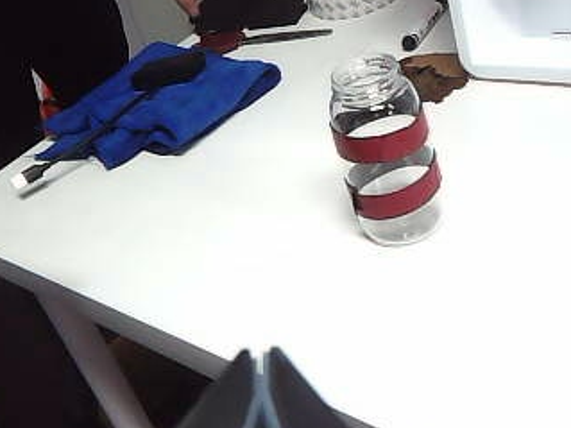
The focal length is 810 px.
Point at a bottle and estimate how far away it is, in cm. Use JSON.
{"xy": [380, 126], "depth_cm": 51.4}
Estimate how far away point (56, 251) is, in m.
0.72
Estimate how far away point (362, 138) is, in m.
0.52
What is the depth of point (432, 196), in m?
0.55
